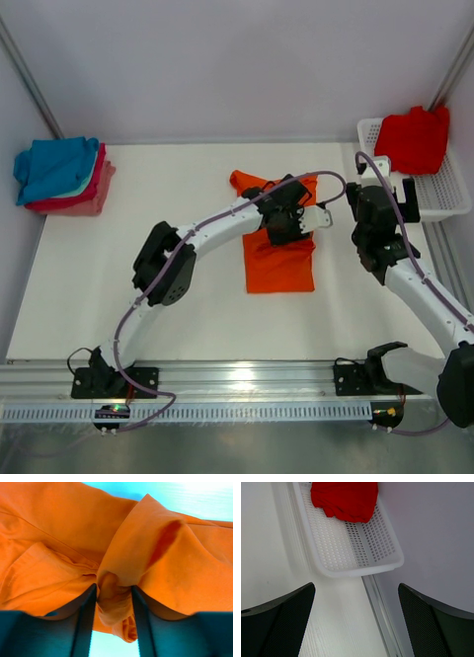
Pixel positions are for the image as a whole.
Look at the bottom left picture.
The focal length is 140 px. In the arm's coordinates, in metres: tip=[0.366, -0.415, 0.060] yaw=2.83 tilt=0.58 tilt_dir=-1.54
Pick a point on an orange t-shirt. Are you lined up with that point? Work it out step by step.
Orange t-shirt: at (65, 529)
Spot straight below the gripper: (113, 587)
Offset right in the picture ≈ -0.064 m
Offset up in the picture ≈ 0.056 m
Picture right, in the arm's axes = (cos(yaw), sin(yaw)) = (cos(2.83), sin(2.83)) = (-0.952, 0.307)
Picture up, in the arm's axes = (-sin(yaw), cos(yaw)) = (-0.307, -0.952)
Move = offset right × picture right + offset up × picture up = -0.064 × (-0.952, 0.307) + 0.056 × (-0.307, -0.952) = (0.044, -0.073) m
New position = tip + move = (0.366, -0.415) + (0.044, -0.073) = (0.410, -0.488) m
Length of the move = √(0.044² + (-0.073)²) = 0.085 m
Lined up (within 0.02 m)? 0.085 ≥ 0.02, so no
